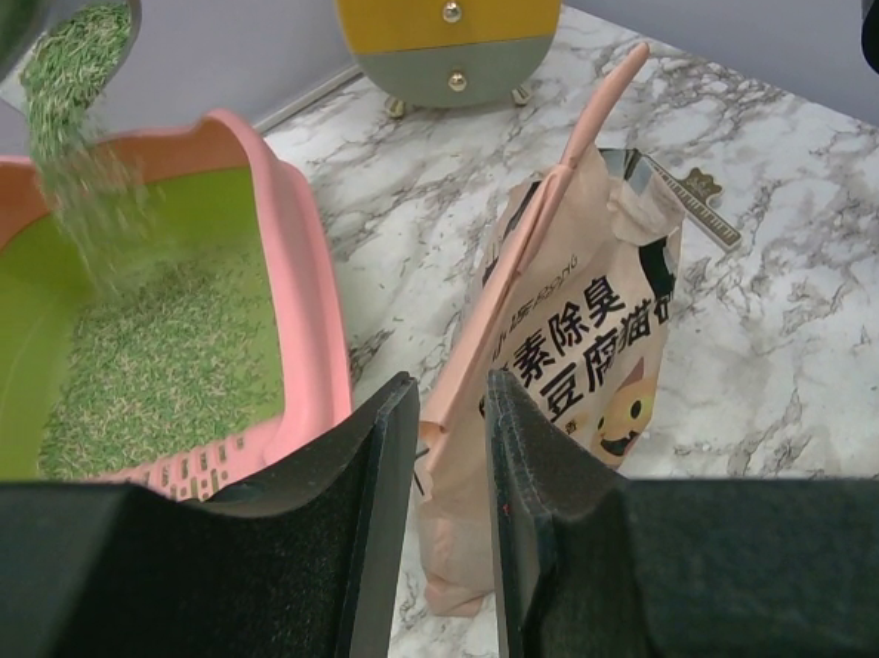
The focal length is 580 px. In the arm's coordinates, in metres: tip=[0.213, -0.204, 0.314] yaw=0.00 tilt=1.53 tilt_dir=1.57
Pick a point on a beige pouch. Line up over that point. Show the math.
Beige pouch: pixel (573, 281)
Going straight down, the gripper lands at: (490, 608)
Gap right in the picture ≈ 0.048 m
Gap up in the picture ≈ 0.102 m
Picture right, in the arm's axes = (cos(yaw), sin(yaw)) = (cos(0.00), sin(0.00)) = (1.000, 0.000)
Picture up, in the arm's axes = (-sin(yaw), cos(yaw)) = (0.000, 1.000)
Move = gap right × picture right + gap up × picture up = 0.048 × (1.000, 0.000) + 0.102 × (0.000, 1.000) = (0.048, 0.102) m
Goal = tip + move = (0.213, -0.204) + (0.048, 0.102) = (0.261, -0.102) m
Distance to move = √(0.048² + 0.102²) = 0.113 m
Already lined up (within 0.02 m)? 0.113 ≥ 0.02, so no
